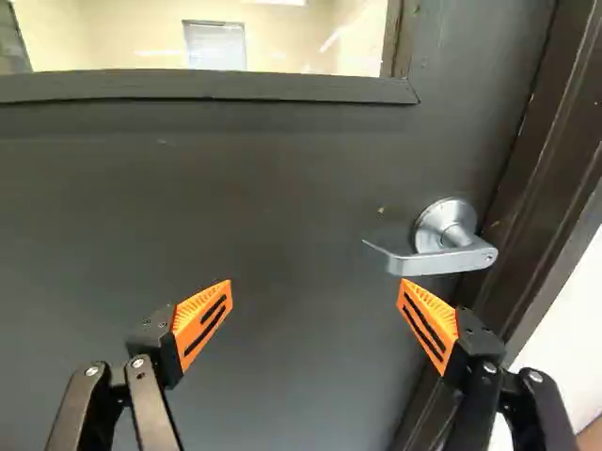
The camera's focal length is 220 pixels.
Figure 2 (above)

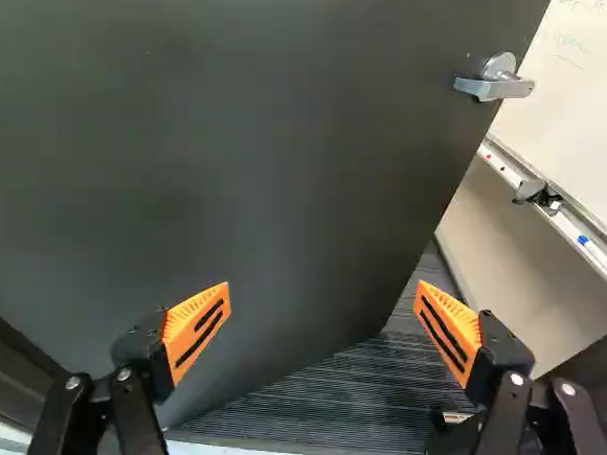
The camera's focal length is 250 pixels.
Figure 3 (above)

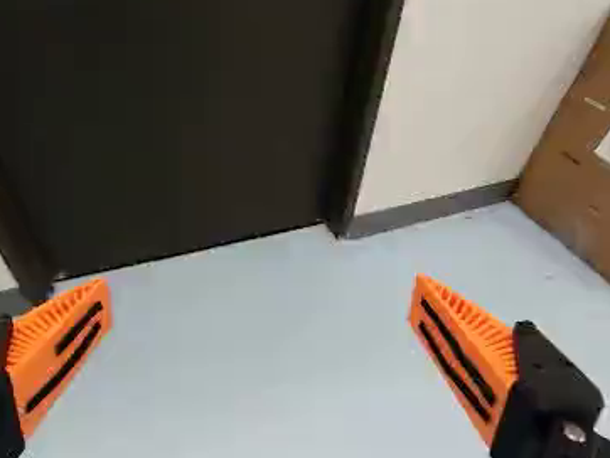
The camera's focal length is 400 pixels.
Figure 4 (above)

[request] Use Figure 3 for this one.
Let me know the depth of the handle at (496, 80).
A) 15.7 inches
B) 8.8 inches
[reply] A) 15.7 inches
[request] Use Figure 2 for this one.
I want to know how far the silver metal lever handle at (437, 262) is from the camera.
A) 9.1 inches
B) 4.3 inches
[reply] A) 9.1 inches
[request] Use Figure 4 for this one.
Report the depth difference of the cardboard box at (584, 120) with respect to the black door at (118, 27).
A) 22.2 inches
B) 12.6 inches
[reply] A) 22.2 inches
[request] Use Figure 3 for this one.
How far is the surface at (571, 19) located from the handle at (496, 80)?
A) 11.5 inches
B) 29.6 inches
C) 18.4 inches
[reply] B) 29.6 inches
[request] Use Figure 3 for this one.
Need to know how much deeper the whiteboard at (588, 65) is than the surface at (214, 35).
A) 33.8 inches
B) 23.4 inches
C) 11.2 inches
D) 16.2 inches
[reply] D) 16.2 inches
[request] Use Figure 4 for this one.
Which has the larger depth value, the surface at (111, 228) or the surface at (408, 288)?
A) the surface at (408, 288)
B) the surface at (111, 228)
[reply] A) the surface at (408, 288)
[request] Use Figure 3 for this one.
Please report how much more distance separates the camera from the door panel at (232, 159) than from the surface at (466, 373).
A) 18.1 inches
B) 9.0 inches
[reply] B) 9.0 inches
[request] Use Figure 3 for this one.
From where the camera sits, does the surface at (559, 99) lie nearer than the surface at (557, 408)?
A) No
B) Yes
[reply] A) No
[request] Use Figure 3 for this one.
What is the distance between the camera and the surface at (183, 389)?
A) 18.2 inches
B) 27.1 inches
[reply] B) 27.1 inches
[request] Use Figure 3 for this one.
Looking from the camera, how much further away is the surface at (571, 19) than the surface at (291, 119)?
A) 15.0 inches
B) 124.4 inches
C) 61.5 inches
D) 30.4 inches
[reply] A) 15.0 inches
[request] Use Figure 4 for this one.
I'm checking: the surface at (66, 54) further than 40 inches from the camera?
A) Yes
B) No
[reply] B) No
